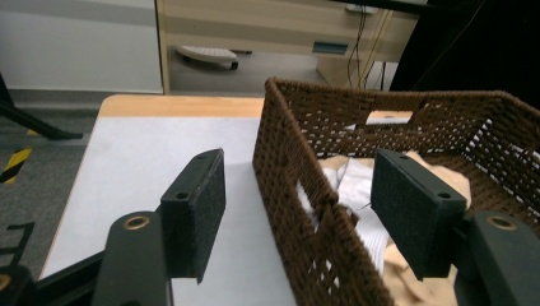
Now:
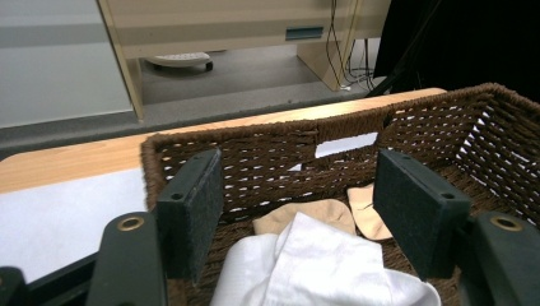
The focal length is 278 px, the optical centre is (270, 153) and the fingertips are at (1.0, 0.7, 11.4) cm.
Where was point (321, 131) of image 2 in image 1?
[376, 101]
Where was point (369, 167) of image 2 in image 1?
[402, 139]
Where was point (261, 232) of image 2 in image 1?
[325, 167]
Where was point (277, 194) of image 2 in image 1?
[333, 146]
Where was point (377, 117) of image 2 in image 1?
[416, 99]
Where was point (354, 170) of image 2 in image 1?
[391, 139]
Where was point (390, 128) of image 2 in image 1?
[422, 110]
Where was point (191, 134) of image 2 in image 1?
[295, 82]
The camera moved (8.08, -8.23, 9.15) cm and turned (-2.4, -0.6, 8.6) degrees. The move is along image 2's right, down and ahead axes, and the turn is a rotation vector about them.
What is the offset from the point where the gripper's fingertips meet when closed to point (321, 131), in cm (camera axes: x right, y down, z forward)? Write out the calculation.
In image 1: (376, 101)
Lens distortion: small
With the camera's turn undone = (376, 101) rotated by (2.4, 0.6, -8.6) degrees = (370, 73)
Disparity in y = 73 - 131 = -58 px
Pixels from centre = 73 - 153 = -80 px
Depth = (focal length · move down - pixels from centre · move ahead) / disparity = (278 · (-8.23) - (-80) · 9.15) / (-58) = (-2287.94 - (-732)) / (-58) = -1555.94 / (-58) = 26.8 cm
Right of the camera = (x - centre x) · depth / focal length = (321 - 270) · 26.8 / 278 = 4.9 cm
Down from the camera = (y - centre y) · depth / focal length = (131 - 153) · 26.8 / 278 = -2.1 cm
Offset = (right, down, depth) - fingertips = (4.9, -2.1, 26.8) - (1.0, 0.7, 11.4) = (3.9, -2.8, 15.4) cm
If I closed now, would that point be between the fingertips? no
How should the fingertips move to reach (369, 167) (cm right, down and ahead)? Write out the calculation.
In image 1: (402, 139)
Lens distortion: small
With the camera's turn undone = (402, 139) rotated by (2.4, 0.6, -8.6) degrees = (402, 107)
Disparity in y = 107 - 167 = -60 px
Pixels from centre = 107 - 153 = -46 px
Depth = (focal length · move down - pixels from centre · move ahead) / disparity = (278 · (-8.23) - (-46) · 9.15) / (-60) = (-2287.94 - (-420.9)) / (-60) = -1867.04 / (-60) = 31.1 cm
Right of the camera = (x - centre x) · depth / focal length = (369 - 270) · 31.1 / 278 = 11.1 cm
Down from the camera = (y - centre y) · depth / focal length = (167 - 153) · 31.1 / 278 = 1.6 cm
Offset = (right, down, depth) - fingertips = (11.1, 1.6, 31.1) - (1.0, 0.7, 11.4) = (10.1, 0.9, 19.7) cm
If I closed now, would that point be between the fingertips? no
